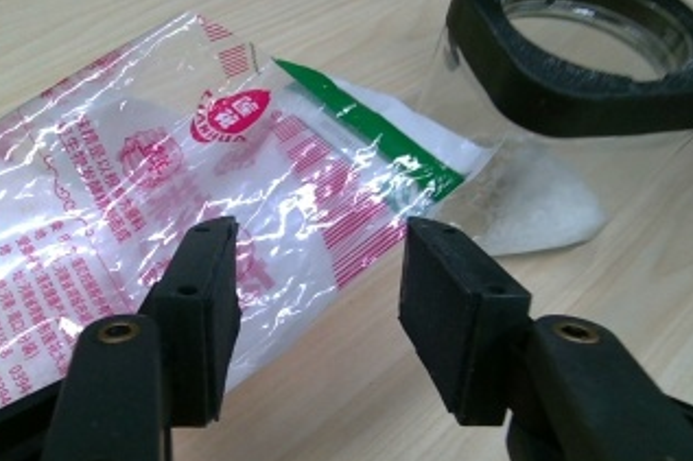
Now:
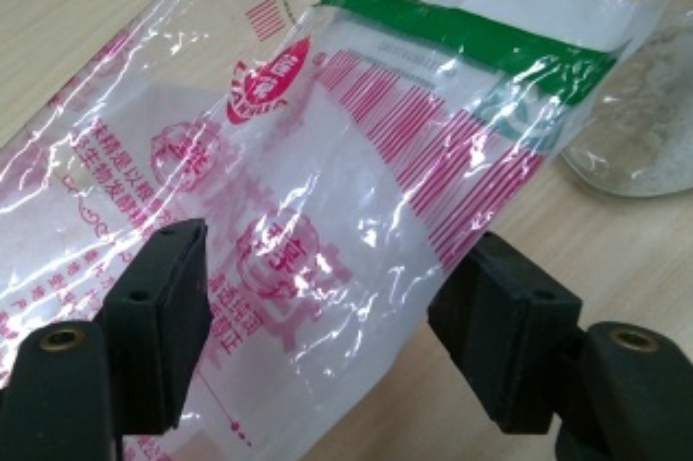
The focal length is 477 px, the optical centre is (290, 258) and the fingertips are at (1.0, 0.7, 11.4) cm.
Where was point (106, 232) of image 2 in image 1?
[73, 208]
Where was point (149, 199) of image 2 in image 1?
[114, 187]
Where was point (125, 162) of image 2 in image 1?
[100, 153]
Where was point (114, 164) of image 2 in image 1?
[90, 154]
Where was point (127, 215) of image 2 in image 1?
[94, 197]
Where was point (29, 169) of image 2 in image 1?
[16, 145]
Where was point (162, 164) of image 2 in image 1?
[130, 161]
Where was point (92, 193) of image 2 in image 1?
[67, 174]
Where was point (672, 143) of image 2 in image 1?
[498, 222]
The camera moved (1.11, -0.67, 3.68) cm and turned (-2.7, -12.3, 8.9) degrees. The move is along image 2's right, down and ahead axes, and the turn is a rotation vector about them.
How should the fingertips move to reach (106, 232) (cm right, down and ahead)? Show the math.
Match in image 1: (73, 208)
Lens distortion: small
With the camera's turn undone = (73, 208) rotated by (2.7, 12.3, -8.9) degrees = (180, 214)
Disparity in x = 180 - 106 = 74 px
Pixels from centre = 180 - 290 = -110 px
Depth = (focal length * move right - pixels from centre * move ahead) / disparity = (477 * 1.11 - (-110) * 3.68) / 74 = (529.47 - (-404.8)) / 74 = 934.27 / 74 = 12.6 cm
Right of the camera = (x - centre x) * depth / focal length = (106 - 290) * 12.6 / 477 = -4.9 cm
Down from the camera = (y - centre y) * depth / focal length = (232 - 258) * 12.6 / 477 = -0.7 cm
Offset = (right, down, depth) - fingertips = (-4.9, -0.7, 12.6) - (1.0, 0.7, 11.4) = (-5.9, -1.4, 1.2) cm
Between the fingers? no
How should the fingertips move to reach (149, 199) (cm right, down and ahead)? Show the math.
Match in image 1: (114, 187)
Lens distortion: small
With the camera's turn undone = (114, 187) rotated by (2.7, 12.3, -8.9) degrees = (212, 188)
Disparity in x = 212 - 149 = 63 px
Pixels from centre = 212 - 290 = -78 px
Depth = (focal length * move right - pixels from centre * move ahead) / disparity = (477 * 1.11 - (-78) * 3.68) / 63 = (529.47 - (-287.04)) / 63 = 816.51 / 63 = 13.0 cm
Right of the camera = (x - centre x) * depth / focal length = (149 - 290) * 13.0 / 477 = -3.8 cm
Down from the camera = (y - centre y) * depth / focal length = (199 - 258) * 13.0 / 477 = -1.6 cm
Offset = (right, down, depth) - fingertips = (-3.8, -1.6, 13.0) - (1.0, 0.7, 11.4) = (-4.8, -2.3, 1.6) cm
Between the fingers? no
